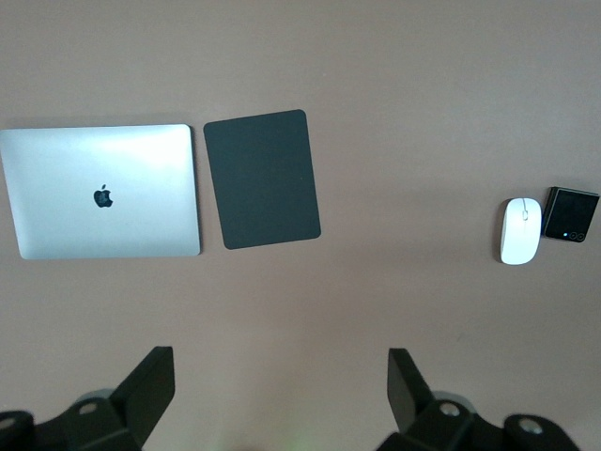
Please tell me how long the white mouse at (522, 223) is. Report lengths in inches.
4.4 inches
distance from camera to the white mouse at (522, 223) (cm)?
58.4 centimeters
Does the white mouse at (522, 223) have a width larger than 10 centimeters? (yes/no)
No
